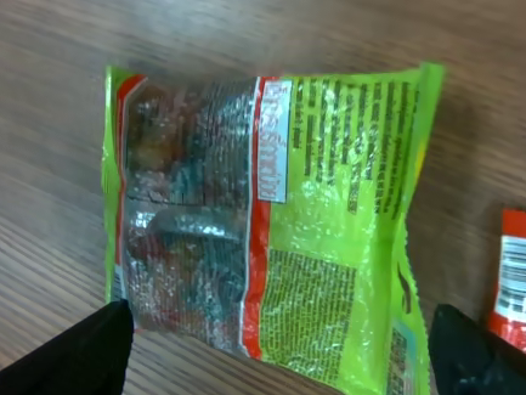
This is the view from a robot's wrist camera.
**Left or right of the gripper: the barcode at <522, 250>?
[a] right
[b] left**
a

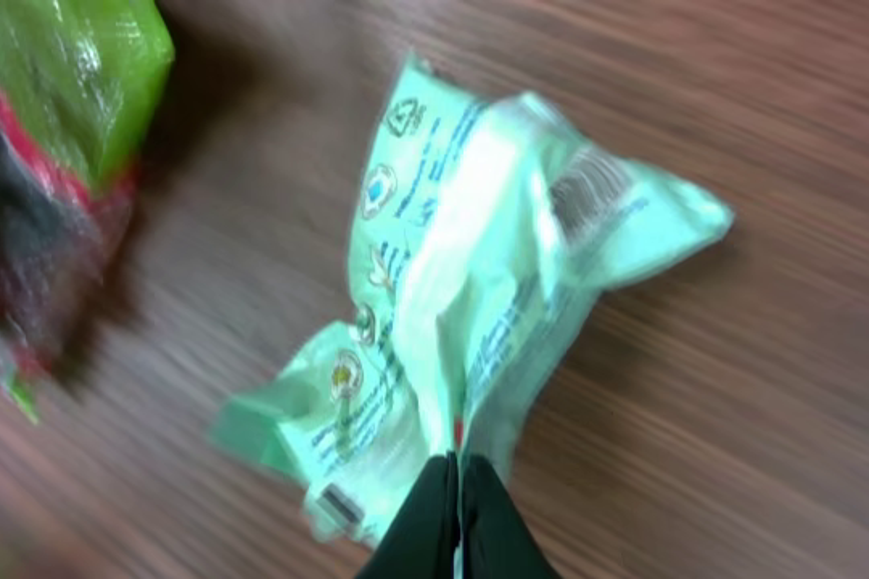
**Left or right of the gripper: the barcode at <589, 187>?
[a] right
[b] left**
a

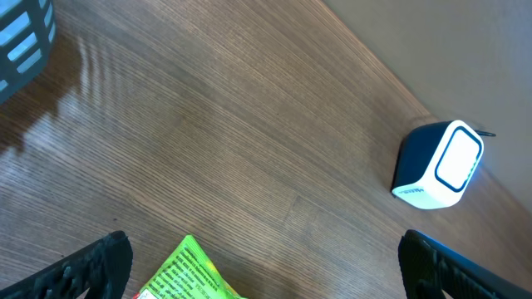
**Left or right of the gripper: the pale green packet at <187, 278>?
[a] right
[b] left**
b

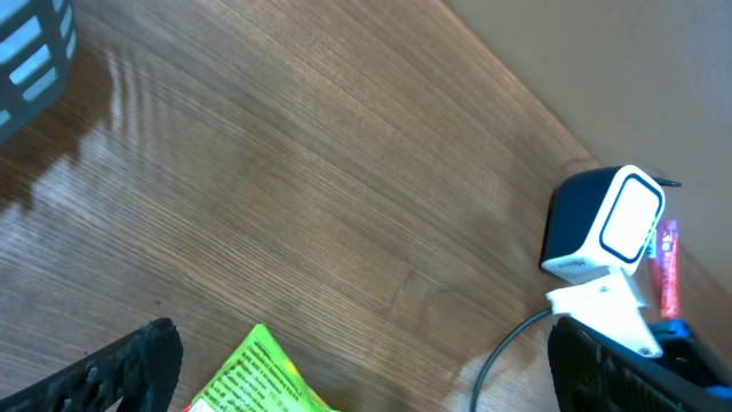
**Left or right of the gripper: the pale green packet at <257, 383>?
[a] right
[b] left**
b

